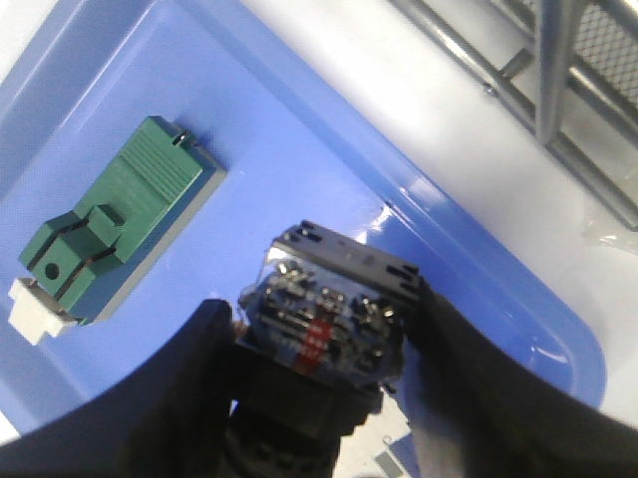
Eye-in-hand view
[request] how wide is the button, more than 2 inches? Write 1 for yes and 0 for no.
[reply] 0
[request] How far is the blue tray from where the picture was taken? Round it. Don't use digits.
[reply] ten inches
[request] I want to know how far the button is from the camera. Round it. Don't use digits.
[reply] four inches
